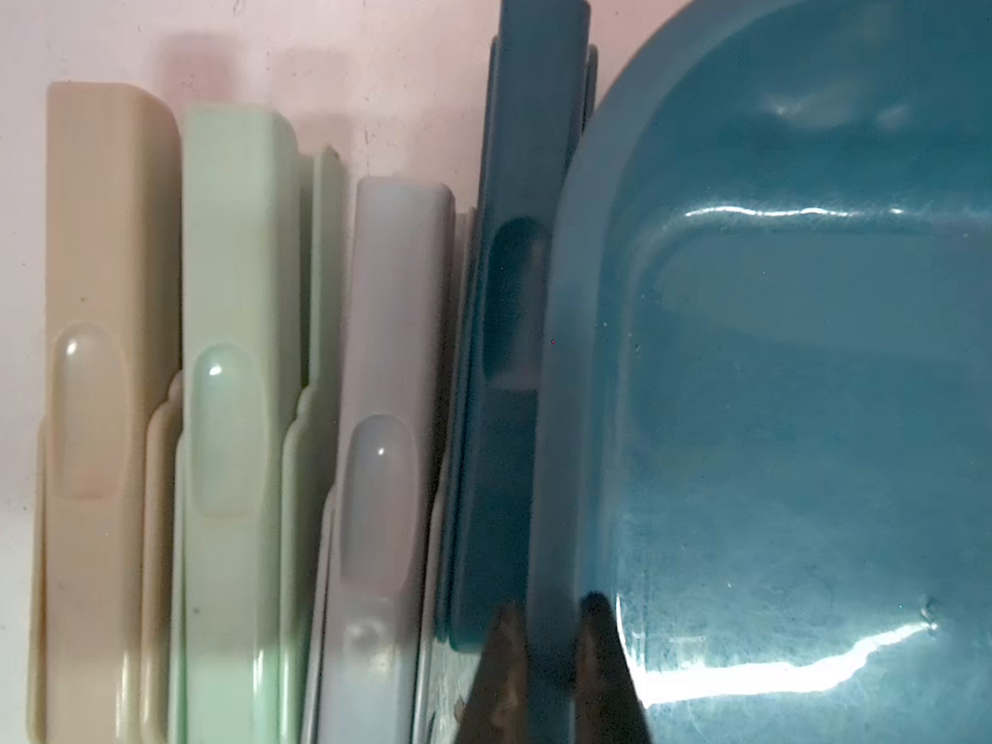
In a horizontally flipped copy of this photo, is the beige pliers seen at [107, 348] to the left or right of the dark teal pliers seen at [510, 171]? Right.
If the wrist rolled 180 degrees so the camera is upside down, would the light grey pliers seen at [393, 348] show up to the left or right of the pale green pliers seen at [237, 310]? Left.
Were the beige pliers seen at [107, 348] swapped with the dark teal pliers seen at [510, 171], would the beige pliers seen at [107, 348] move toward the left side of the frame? No.
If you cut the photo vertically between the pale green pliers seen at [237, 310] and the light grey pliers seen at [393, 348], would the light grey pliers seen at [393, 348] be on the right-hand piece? Yes.
